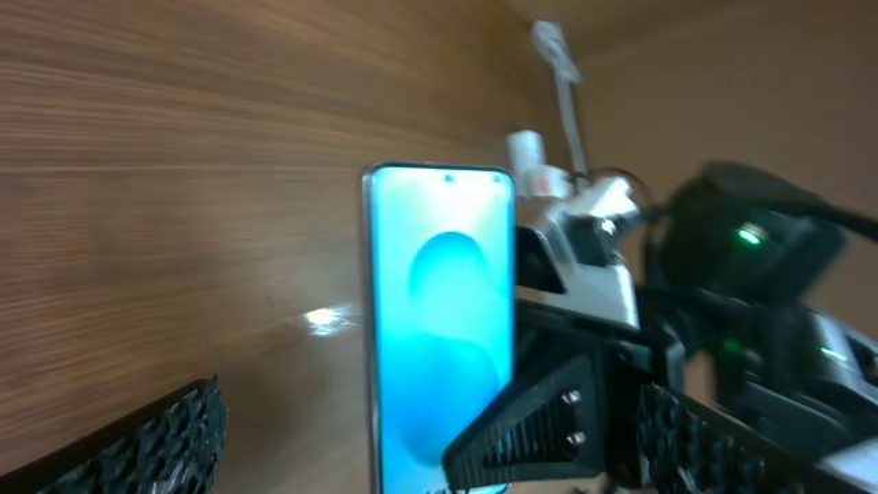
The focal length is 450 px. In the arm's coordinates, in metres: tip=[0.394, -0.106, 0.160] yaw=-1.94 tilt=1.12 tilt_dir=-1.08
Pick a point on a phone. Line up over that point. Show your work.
Phone: pixel (436, 206)
Spot straight below the gripper: (116, 389)
Error right in the image ≈ 0.037 m
Error up in the image ≈ 0.065 m
Image right, in the arm's axes = (cos(yaw), sin(yaw)) = (cos(-1.94), sin(-1.94)) = (-0.361, -0.933)
Image up, in the arm's axes = (-sin(yaw), cos(yaw)) = (0.933, -0.361)
Move = error right · image right + error up · image up = 0.037 · (-0.361, -0.933) + 0.065 · (0.933, -0.361) = (0.047, -0.058) m
New position = tip + move = (0.394, -0.106) + (0.047, -0.058) = (0.441, -0.164) m
Length of the move = √(0.047² + (-0.058)²) = 0.075 m
Lined up already (within 0.02 m)? 0.075 ≥ 0.02, so no
